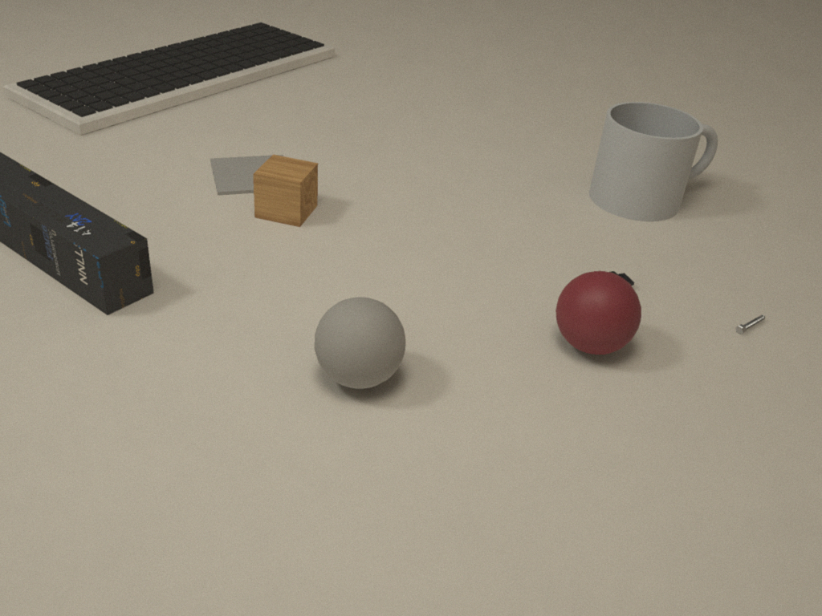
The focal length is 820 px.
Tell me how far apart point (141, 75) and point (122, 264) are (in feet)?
1.334

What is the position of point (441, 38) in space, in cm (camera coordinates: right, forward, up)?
(4.2, 112.2, 36.8)

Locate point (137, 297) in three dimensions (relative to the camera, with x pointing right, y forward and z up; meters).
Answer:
(-0.191, 0.573, 0.008)

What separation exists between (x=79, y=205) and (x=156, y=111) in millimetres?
289

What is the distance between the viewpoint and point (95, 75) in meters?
0.869

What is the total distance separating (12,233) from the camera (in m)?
0.602

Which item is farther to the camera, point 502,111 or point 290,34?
point 290,34

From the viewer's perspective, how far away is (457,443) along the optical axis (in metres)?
0.485

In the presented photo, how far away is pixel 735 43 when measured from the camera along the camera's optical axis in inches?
47.75

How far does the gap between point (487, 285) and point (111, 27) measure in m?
0.704

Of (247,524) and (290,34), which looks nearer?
(247,524)

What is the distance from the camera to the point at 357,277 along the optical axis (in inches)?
24.48

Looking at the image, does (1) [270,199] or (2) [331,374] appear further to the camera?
(1) [270,199]

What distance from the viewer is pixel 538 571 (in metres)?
0.415

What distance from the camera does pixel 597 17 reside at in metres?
1.273

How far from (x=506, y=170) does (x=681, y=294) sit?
233mm

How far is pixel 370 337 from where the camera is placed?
48.4 cm
